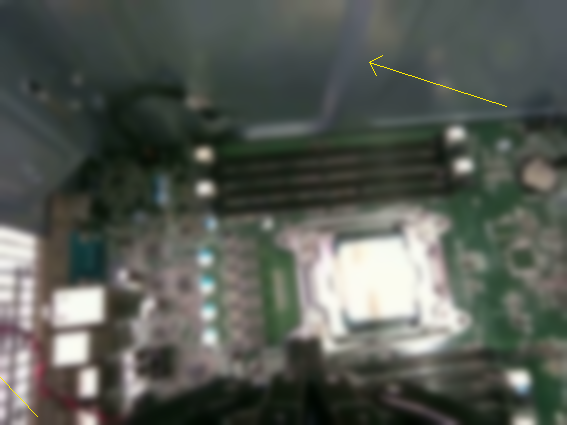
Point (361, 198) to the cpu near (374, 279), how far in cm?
approximately 4.9 cm
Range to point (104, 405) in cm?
approximately 17.5 cm
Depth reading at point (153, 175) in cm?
approximately 21.2 cm
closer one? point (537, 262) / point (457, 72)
point (457, 72)
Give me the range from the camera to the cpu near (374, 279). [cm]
approximately 19.4 cm
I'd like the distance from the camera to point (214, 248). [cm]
approximately 20.2 cm
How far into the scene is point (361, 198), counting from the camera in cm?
approximately 21.1 cm
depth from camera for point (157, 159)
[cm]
approximately 21.5 cm
